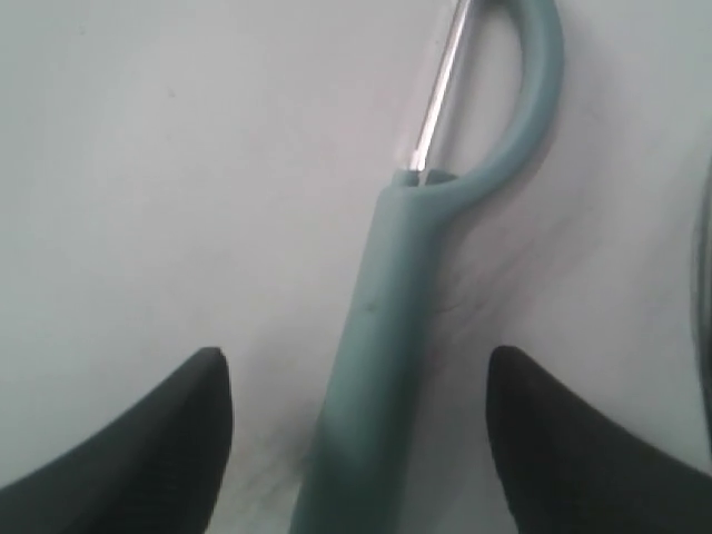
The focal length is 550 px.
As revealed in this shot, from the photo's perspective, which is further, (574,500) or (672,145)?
(672,145)

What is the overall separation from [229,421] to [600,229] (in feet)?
0.331

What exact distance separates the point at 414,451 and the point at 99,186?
0.104 m

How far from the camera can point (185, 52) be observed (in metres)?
0.140

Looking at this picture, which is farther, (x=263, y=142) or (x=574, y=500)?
(x=263, y=142)

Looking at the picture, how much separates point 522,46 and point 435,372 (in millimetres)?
85

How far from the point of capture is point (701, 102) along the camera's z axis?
13.9cm

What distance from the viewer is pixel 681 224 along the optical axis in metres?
0.139

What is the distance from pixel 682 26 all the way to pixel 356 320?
11.2cm

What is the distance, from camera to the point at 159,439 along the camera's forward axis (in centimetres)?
8.2

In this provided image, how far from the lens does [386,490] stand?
0.131 meters

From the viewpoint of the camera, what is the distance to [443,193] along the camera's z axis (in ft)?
0.425

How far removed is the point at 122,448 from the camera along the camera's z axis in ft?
0.259

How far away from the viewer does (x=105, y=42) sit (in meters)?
0.140

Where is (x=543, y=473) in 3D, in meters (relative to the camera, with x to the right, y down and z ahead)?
(0.030, 0.036, 0.087)

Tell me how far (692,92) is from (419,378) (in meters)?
0.100

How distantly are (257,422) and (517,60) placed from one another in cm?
11.4

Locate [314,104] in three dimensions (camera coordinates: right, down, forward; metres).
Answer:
(-0.011, -0.036, 0.141)

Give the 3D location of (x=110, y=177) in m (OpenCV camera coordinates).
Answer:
(-0.062, -0.017, 0.140)

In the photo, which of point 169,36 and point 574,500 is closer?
point 574,500

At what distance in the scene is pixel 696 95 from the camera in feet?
0.457
